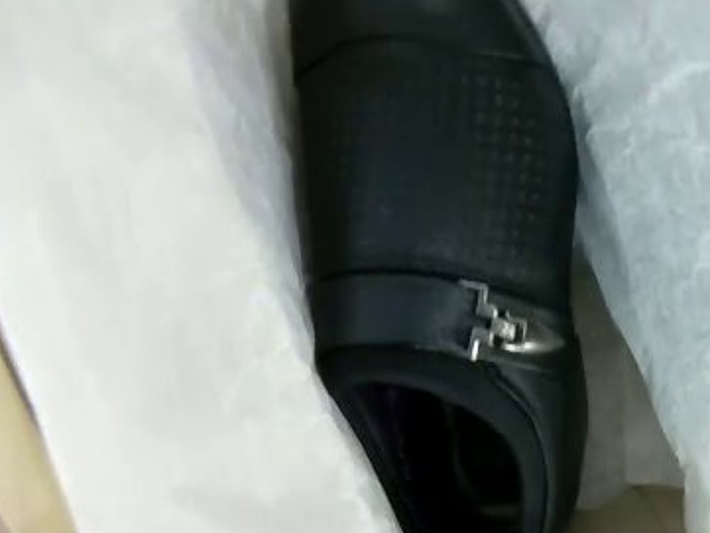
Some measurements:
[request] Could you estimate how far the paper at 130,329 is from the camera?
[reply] Maybe 256 millimeters.
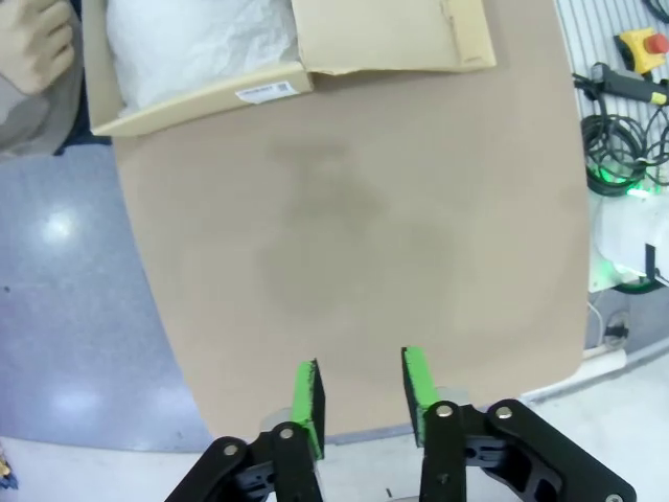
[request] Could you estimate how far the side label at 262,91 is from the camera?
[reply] Maybe 325 millimeters.
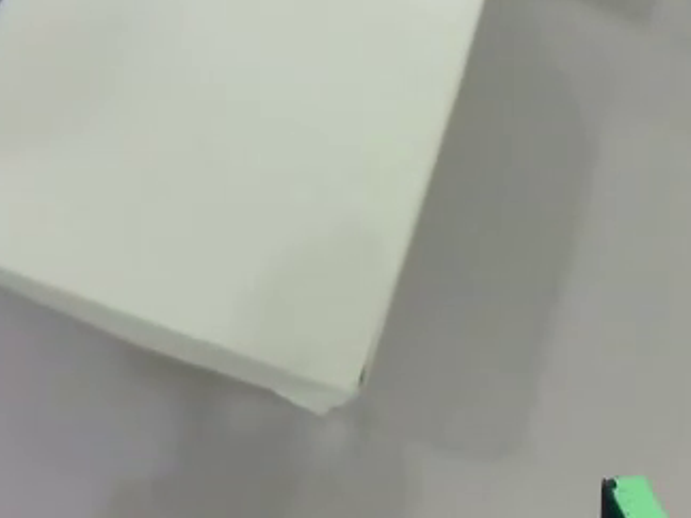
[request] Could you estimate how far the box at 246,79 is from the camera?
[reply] Maybe 335 millimeters.
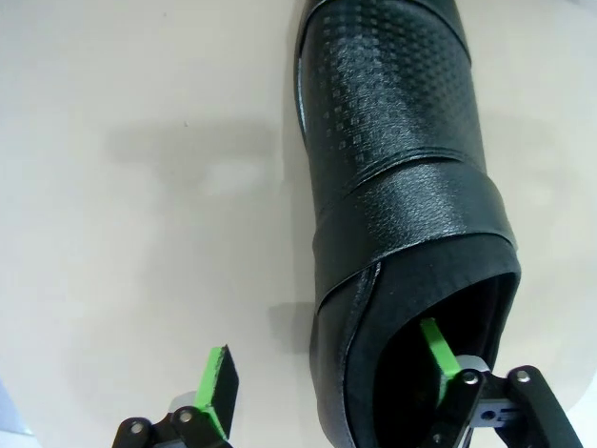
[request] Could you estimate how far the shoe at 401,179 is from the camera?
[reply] Maybe 92 millimeters.
